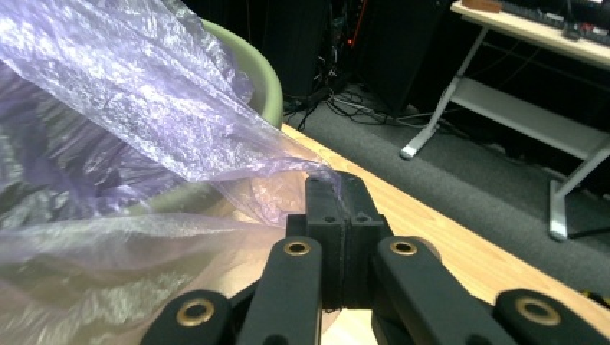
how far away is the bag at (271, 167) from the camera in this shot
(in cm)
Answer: Roughly 10.7 centimeters.
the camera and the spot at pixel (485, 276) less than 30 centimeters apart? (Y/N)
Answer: N
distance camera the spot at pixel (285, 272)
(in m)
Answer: Roughly 0.061 meters.
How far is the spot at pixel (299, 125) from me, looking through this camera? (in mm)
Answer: 1693 millimeters.
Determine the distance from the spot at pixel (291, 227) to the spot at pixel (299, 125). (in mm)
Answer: The distance is about 1628 millimeters.
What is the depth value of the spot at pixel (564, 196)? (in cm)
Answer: Somewhere near 160.3 centimeters.
